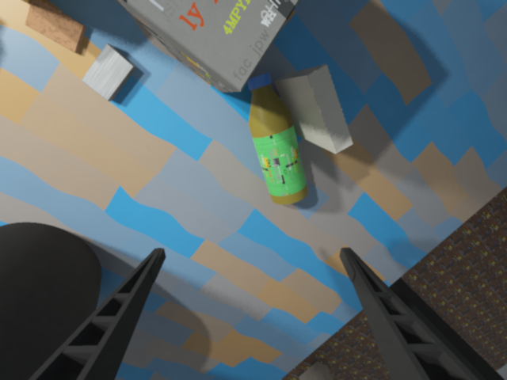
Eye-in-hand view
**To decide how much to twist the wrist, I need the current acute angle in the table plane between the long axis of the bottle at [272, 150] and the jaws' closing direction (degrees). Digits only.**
73

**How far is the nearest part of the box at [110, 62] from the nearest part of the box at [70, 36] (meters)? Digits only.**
0.022

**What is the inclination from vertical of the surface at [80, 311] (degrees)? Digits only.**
8

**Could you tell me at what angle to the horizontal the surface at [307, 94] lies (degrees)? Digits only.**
90

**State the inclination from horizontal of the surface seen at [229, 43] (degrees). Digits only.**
0

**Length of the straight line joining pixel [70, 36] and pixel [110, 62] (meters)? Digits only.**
0.049

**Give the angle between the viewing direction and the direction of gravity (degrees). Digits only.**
24

